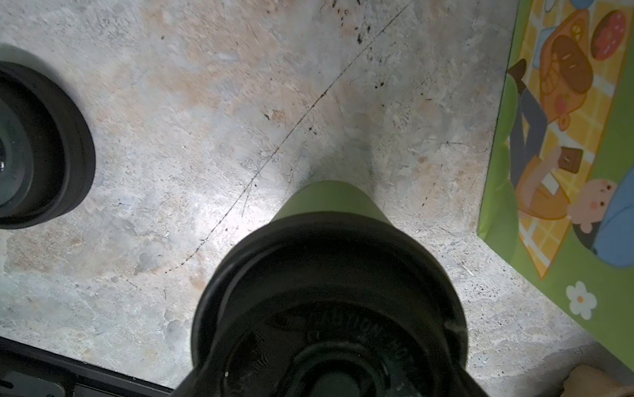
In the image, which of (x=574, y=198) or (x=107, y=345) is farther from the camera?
(x=107, y=345)

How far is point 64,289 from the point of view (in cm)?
22.0

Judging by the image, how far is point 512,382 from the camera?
0.756ft

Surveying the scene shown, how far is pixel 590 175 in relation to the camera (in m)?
0.112

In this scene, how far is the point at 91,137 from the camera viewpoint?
0.189m

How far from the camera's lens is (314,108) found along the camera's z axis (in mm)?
181

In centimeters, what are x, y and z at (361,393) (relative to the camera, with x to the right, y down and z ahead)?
(1.2, 4.8, 7.8)

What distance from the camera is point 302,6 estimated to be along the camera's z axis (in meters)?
0.167

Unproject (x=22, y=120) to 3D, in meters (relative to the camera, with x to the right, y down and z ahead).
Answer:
(-0.152, -0.038, 0.162)

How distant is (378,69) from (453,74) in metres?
0.043

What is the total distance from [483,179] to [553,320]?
120 mm

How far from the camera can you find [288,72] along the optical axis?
17.7 cm

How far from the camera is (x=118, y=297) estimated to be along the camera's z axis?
221mm

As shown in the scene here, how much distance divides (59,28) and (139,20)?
46 mm

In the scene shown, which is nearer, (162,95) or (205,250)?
(162,95)

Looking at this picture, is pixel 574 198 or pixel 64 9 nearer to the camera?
pixel 574 198

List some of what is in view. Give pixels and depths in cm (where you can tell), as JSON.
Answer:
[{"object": "counter", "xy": [210, 78], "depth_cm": 17.9}, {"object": "lidded cup", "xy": [324, 203]}]

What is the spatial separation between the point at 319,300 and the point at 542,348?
240mm
